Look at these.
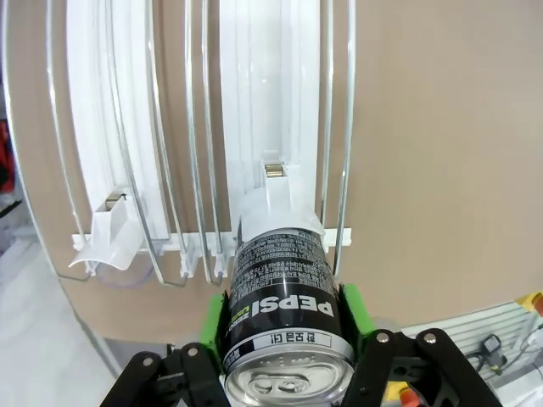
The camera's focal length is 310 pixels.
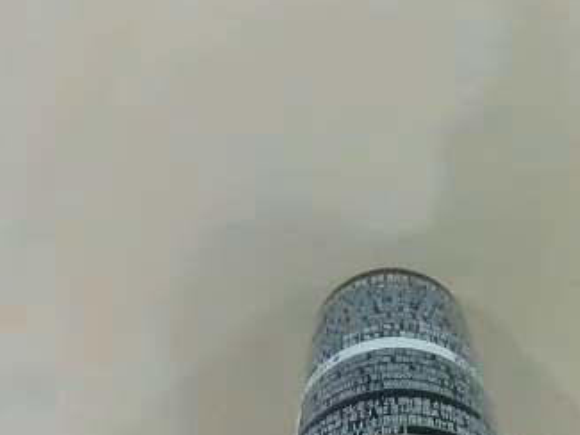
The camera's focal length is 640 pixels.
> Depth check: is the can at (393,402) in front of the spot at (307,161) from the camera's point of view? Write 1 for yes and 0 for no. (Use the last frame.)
1
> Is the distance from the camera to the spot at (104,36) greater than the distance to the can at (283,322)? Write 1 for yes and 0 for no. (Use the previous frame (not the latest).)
1
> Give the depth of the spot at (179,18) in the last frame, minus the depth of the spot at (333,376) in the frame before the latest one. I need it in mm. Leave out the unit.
145
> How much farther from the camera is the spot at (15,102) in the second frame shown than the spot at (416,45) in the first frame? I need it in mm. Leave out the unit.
98
